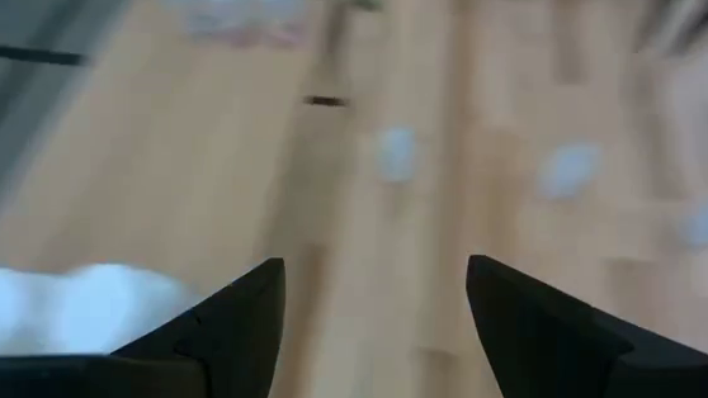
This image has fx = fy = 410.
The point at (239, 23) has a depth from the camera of 37.8 centimeters.
